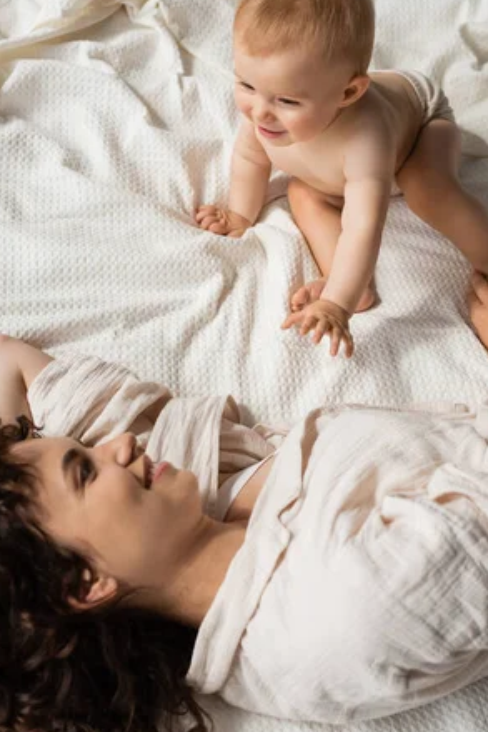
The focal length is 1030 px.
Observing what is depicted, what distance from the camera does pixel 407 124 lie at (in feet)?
4.63

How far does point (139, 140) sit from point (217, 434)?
1.88ft

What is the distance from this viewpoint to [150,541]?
1.04 metres

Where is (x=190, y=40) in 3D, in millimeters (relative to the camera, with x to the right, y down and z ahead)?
(-87, -532, 1672)

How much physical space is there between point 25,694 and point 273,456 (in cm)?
37

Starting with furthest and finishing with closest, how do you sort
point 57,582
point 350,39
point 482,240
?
point 482,240 > point 350,39 > point 57,582

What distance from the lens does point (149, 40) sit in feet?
5.49

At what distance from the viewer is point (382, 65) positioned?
66.1 inches

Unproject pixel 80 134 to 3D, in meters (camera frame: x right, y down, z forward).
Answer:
(-0.25, -0.35, 1.57)

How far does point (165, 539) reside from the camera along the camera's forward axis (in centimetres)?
104

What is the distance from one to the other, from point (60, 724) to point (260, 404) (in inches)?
18.5

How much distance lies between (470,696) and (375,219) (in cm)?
59

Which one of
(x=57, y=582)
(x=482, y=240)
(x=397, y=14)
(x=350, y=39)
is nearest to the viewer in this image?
(x=57, y=582)

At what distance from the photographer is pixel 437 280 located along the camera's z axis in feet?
4.78

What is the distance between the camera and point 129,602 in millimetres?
1065

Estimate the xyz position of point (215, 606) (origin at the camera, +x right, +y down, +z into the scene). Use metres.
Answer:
(-0.03, 0.24, 1.04)

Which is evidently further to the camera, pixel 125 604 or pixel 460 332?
pixel 460 332

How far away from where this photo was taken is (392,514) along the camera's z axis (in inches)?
39.7

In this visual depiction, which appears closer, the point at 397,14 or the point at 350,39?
the point at 350,39

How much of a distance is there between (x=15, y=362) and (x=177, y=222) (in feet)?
1.14

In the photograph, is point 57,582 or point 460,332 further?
point 460,332

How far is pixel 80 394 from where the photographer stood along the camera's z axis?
1.19 meters

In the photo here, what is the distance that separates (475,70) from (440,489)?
2.91 feet
